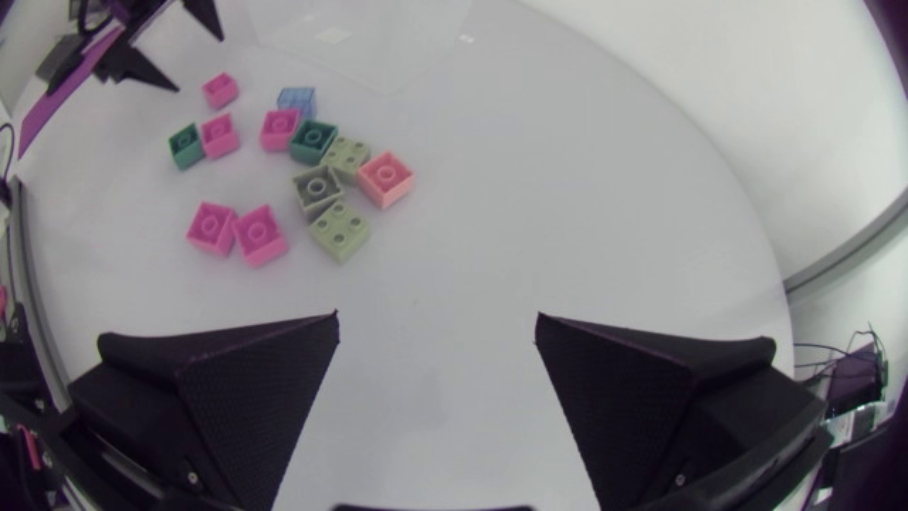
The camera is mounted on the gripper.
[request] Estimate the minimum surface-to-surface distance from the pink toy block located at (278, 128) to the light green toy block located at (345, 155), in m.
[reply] 0.035 m
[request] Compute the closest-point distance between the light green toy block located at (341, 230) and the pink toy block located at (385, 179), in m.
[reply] 0.019 m
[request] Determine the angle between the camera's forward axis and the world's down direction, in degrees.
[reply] 27°
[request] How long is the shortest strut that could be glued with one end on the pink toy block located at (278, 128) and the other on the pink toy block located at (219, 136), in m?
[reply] 0.022 m
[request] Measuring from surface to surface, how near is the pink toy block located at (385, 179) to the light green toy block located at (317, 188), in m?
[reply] 0.014 m
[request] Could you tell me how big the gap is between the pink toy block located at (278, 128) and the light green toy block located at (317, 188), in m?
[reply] 0.039 m
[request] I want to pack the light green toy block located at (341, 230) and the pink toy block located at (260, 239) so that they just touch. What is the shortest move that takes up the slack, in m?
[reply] 0.018 m
